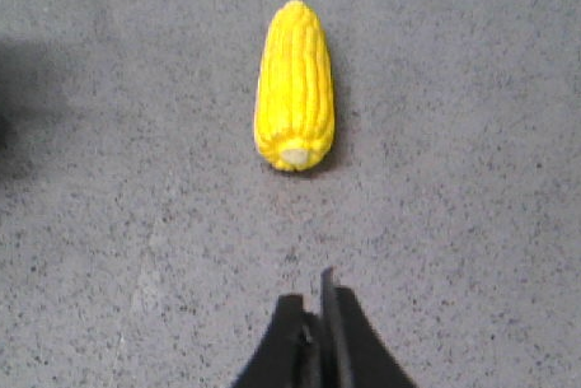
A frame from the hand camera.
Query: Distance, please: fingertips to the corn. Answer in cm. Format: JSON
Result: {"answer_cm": 27.2}
